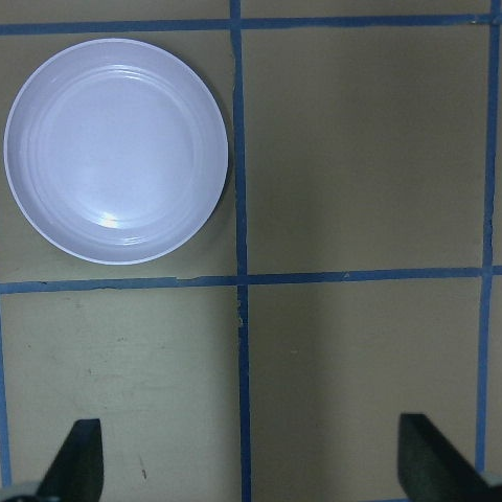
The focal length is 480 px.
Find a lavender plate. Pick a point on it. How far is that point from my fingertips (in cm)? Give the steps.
Where the fingertips would meet: at (247, 426), depth ~ 16.0 cm
Lavender plate: at (115, 149), depth ~ 45.3 cm
Ahead = object depth - fingertip depth = 45.3 - 16.0 = 29.3 cm
Right of the fingertips ~ -10.1 cm
Down from the fingertips ~ -15.5 cm
Distance = sqrt(ahead**2 + right**2 + down**2) = sqrt(29.3**2 + (-10.1)**2 + (-15.5)**2) = 34.7 cm
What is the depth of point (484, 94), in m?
0.460
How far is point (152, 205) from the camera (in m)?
0.457
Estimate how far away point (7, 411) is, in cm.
48.3
